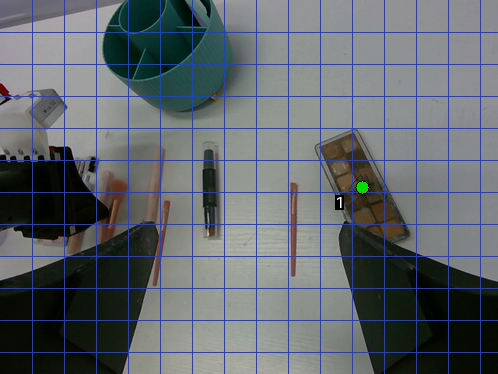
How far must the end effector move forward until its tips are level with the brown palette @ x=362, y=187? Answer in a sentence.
Projected onto the approach axis, the distance from the fingertips to the brown palette @ x=362, y=187 comes to 13.2 cm.
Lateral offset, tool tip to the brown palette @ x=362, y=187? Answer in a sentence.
The left/right gap between the gripper fingers and the brown palette @ x=362, y=187 measures 12.3 cm right.
